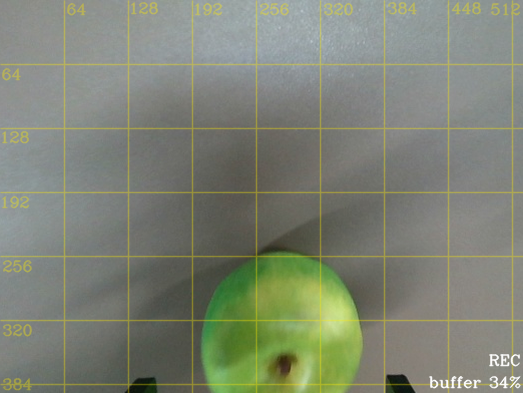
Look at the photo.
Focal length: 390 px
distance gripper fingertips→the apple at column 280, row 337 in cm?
The fingertips are 2.0 cm from the apple at column 280, row 337.

